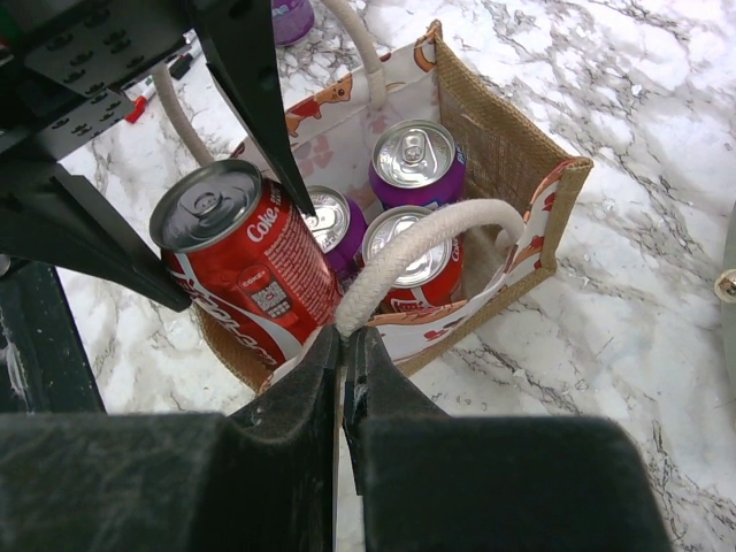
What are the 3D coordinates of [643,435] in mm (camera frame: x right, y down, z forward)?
(189, 109, 310)

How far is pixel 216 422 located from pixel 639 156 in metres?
0.439

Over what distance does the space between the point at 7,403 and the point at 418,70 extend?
1.533 ft

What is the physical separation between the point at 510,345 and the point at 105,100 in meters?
0.301

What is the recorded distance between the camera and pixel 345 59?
492 mm

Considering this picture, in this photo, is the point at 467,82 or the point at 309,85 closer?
the point at 467,82

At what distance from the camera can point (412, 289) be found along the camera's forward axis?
262mm

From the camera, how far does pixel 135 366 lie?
1.346 feet

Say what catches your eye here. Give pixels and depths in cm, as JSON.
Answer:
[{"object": "handle", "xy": [426, 242], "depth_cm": 13.8}, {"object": "Coke can", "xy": [247, 270], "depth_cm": 18.7}]

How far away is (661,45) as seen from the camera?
41.7 cm

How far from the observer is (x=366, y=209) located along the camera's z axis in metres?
0.375

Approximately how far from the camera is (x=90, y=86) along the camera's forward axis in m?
0.135

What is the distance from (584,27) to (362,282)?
45.3cm

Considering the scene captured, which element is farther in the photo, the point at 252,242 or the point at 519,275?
the point at 519,275

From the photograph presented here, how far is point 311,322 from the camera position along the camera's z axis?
0.223 meters

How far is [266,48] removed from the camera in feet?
0.447

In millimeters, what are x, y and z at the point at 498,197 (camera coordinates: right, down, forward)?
(96, -61, 340)

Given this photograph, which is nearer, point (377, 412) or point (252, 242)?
point (377, 412)
